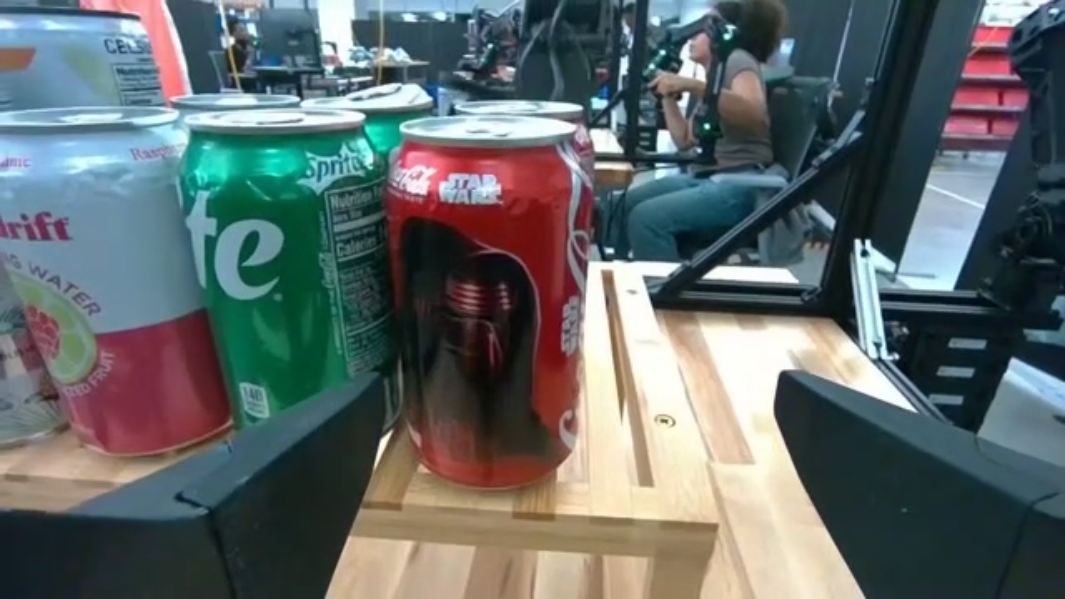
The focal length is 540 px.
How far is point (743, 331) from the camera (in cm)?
68.4
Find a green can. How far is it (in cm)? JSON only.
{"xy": [283, 167], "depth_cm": 15.3}
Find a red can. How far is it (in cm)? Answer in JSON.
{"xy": [490, 190], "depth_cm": 14.2}
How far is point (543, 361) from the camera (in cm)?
16.6
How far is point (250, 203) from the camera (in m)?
0.15
